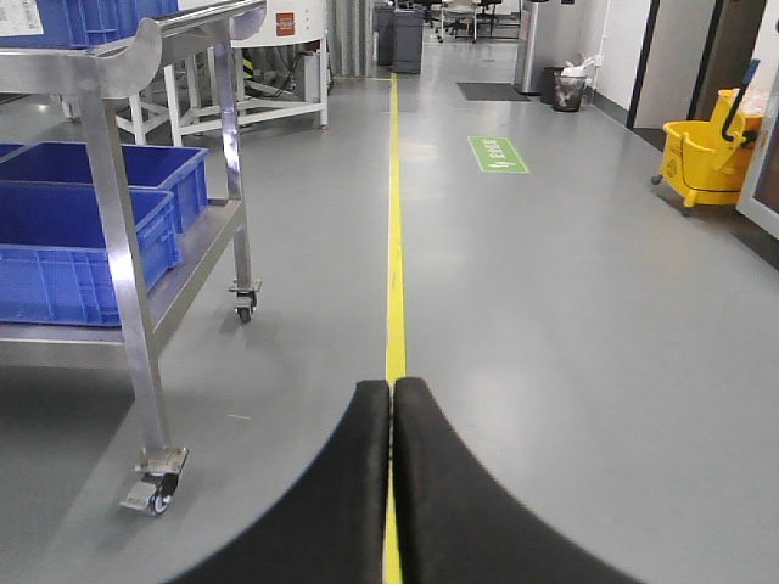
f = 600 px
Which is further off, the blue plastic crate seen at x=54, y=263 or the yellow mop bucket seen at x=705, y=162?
the yellow mop bucket

